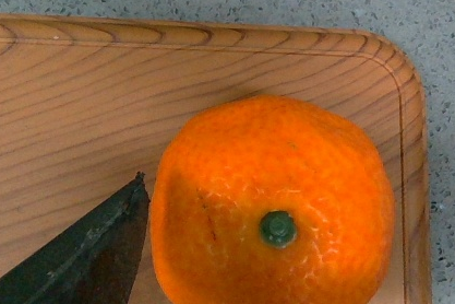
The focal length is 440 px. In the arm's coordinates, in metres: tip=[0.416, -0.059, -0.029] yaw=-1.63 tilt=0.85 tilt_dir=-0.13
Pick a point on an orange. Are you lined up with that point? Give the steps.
Orange: pixel (274, 221)
Where the gripper would land, going straight down: (325, 199)
Offset right in the image ≈ -0.013 m
Offset up in the image ≈ -0.006 m
Image right, in the arm's axes = (cos(yaw), sin(yaw)) = (cos(-1.63), sin(-1.63)) = (-0.059, -0.998)
Image up, in the arm's axes = (-sin(yaw), cos(yaw)) = (0.998, -0.059)
Move = offset right × image right + offset up × image up = -0.013 × (-0.059, -0.998) + (-0.006) × (0.998, -0.059) = (-0.005, 0.013) m
Target = tip + move = (0.416, -0.059) + (-0.005, 0.013) = (0.411, -0.046) m
Length of the move = √((-0.005)² + 0.013²) = 0.014 m
Lined up (within 0.02 m)? 0.014 < 0.02, so yes
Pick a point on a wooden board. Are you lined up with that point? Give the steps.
Wooden board: pixel (45, 100)
Where the gripper would land, going straight down: (325, 199)
Offset right in the image ≈ -0.099 m
Offset up in the image ≈ 0.044 m
Image right, in the arm's axes = (cos(yaw), sin(yaw)) = (cos(-1.63), sin(-1.63)) = (-0.059, -0.998)
Image up, in the arm's axes = (-sin(yaw), cos(yaw)) = (0.998, -0.059)
Move = offset right × image right + offset up × image up = -0.099 × (-0.059, -0.998) + 0.044 × (0.998, -0.059) = (0.050, 0.096) m
Target = tip + move = (0.416, -0.059) + (0.050, 0.096) = (0.466, 0.037) m
Length of the move = √(0.050² + 0.096²) = 0.108 m
Lined up (within 0.02 m)? 0.108 ≥ 0.02, so no
